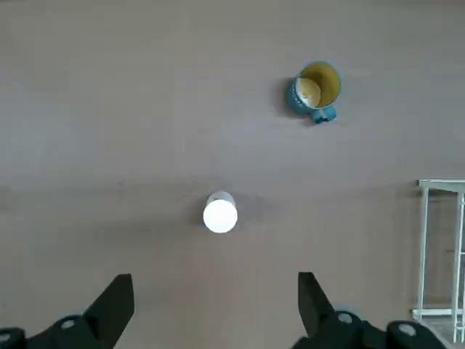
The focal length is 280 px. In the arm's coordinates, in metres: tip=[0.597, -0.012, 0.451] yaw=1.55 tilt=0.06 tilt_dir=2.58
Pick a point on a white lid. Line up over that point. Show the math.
White lid: pixel (220, 212)
Spot straight below the gripper: (223, 189)
Offset right in the picture ≈ -0.004 m
Offset up in the picture ≈ -0.028 m
Picture right, in the arm's axes = (cos(yaw), sin(yaw)) = (cos(1.55), sin(1.55)) = (0.021, 1.000)
Picture up, in the arm's axes = (-sin(yaw), cos(yaw)) = (-1.000, 0.021)
Move = offset right * picture right + offset up * picture up = -0.004 * (0.021, 1.000) + (-0.028) * (-1.000, 0.021) = (0.028, -0.005) m
Goal = tip + move = (0.597, -0.012) + (0.028, -0.005) = (0.625, -0.017) m
Distance to move = sqrt(0.028^2 + (-0.005)^2) = 0.028 m
Lined up before the move (within 0.02 m)? 0.028 >= 0.02, so no
